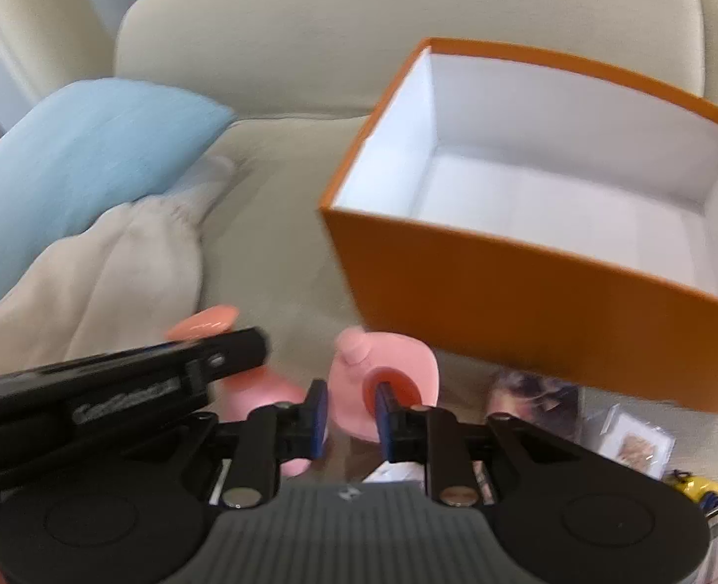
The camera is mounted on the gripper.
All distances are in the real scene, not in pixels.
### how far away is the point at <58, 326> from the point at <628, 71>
Roughly 0.464 m

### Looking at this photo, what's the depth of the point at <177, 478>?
Roughly 0.057 m

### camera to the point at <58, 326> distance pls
Roughly 0.192 m

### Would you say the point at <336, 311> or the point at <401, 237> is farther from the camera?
The point at <336, 311>

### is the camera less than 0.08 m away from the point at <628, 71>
No

